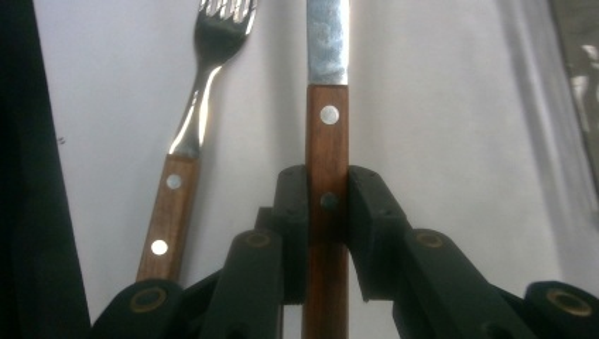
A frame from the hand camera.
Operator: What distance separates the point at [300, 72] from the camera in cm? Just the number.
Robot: 14
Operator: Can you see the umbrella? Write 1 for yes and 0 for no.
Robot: 0
